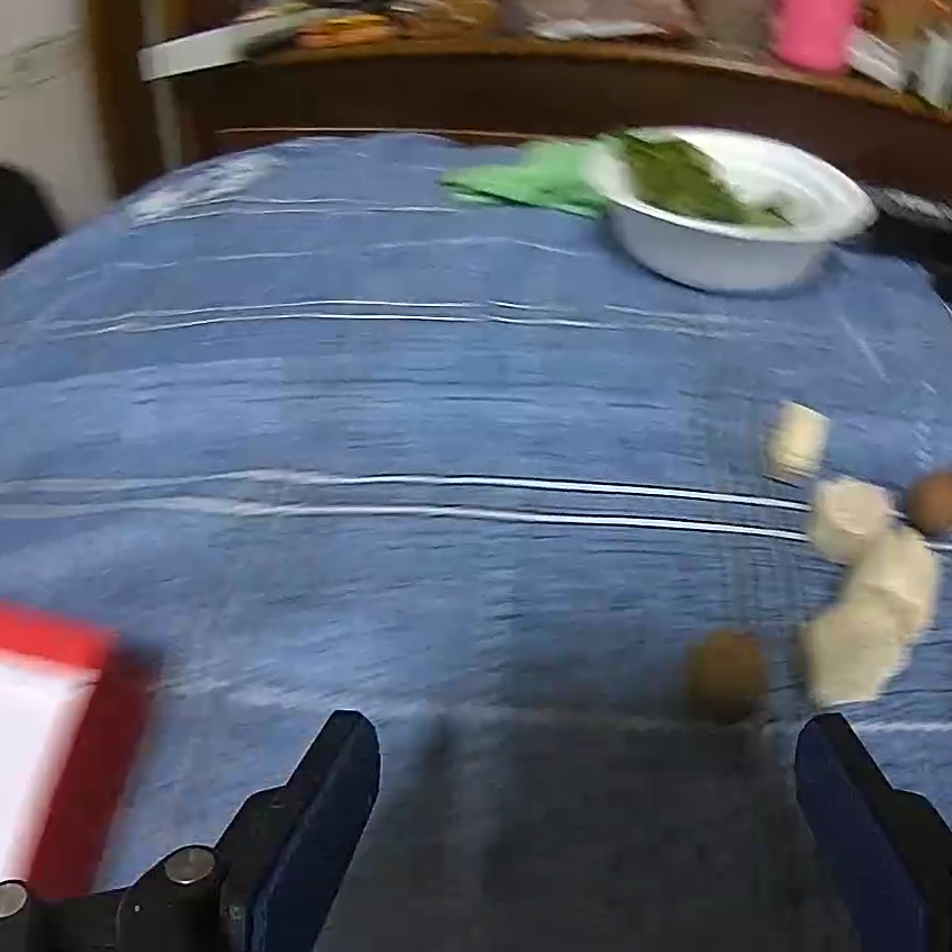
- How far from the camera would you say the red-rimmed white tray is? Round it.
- 6 inches
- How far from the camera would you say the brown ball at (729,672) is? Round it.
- 6 inches
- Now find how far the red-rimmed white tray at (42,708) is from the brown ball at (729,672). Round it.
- 7 inches
